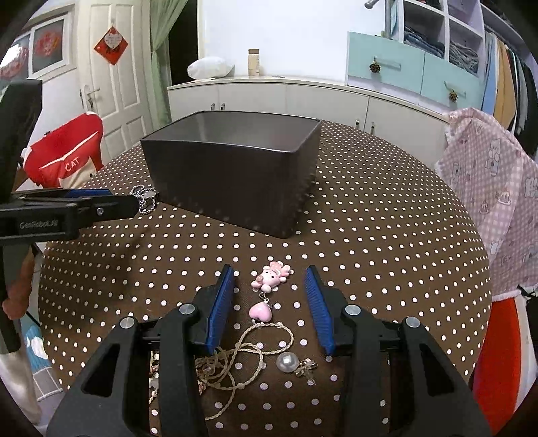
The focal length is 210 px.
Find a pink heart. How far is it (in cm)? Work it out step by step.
Position in the image: (260, 311)
Endpoints: (248, 312), (271, 312)
Span in the image = 271 − 248 = 23 px
Real span ≈ 1.2 cm
Depth = focal length × real span ÷ span in the image = 210 × 1.2 ÷ 23 = 11.0 cm
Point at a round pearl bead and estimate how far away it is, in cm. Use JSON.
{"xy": [286, 363], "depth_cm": 8.2}
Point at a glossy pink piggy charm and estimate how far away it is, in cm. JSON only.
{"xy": [271, 277], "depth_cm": 12.0}
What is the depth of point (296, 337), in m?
0.10
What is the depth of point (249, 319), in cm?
10.8
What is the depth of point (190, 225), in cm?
16.4
